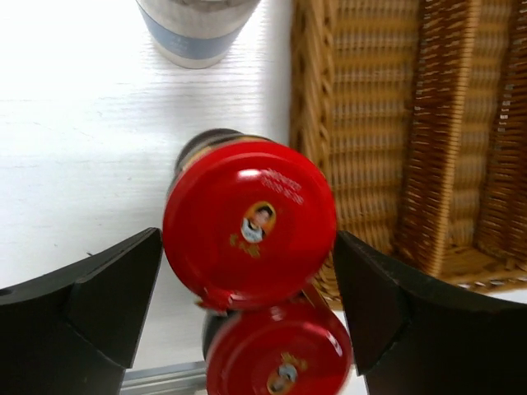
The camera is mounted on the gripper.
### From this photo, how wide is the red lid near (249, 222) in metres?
For the red lid near (249, 222), the width is 0.063m.

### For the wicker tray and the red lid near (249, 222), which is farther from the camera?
Of the two, the wicker tray and the red lid near (249, 222), the farther is the wicker tray.

